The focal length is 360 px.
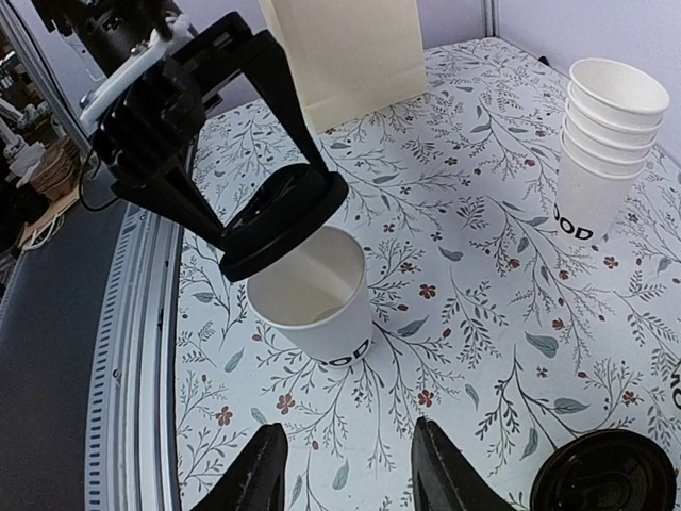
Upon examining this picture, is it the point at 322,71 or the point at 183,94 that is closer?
the point at 183,94

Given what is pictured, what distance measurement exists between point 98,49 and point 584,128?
0.331 metres

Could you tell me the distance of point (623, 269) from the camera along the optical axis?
0.295 m

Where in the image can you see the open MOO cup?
(311, 293)

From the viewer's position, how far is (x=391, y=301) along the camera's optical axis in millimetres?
344

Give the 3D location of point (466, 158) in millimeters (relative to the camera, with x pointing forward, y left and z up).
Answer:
(445, -163, 124)

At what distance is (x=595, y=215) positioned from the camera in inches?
11.00

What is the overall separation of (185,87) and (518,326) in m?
0.309

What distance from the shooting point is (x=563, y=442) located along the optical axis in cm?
22.3

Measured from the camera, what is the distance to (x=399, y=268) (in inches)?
14.35

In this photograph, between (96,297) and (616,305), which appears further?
(96,297)

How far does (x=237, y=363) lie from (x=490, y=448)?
0.244 m

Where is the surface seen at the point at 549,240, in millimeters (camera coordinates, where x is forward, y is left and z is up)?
(340, -219, 14)

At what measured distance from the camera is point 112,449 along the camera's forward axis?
11.72 inches

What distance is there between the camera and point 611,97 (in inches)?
9.45

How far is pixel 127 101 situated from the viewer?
83mm

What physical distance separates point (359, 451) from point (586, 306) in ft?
0.801

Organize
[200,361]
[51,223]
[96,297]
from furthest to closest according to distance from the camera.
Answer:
[51,223] → [96,297] → [200,361]
